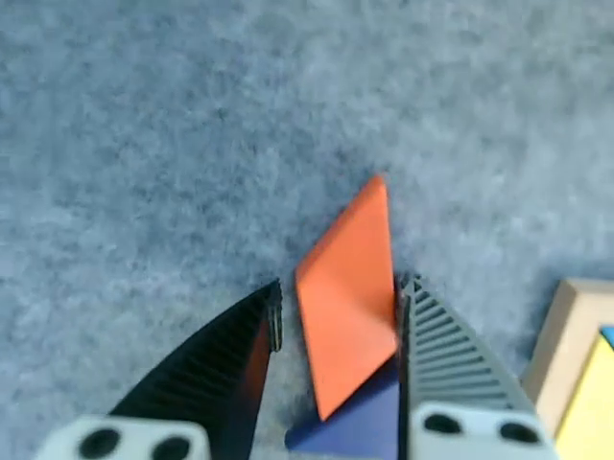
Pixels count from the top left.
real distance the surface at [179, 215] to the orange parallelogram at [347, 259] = 4.5 centimetres
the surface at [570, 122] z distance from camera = 10.1 centimetres
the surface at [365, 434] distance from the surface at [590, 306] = 7.1 centimetres
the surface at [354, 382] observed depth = 12.1 centimetres
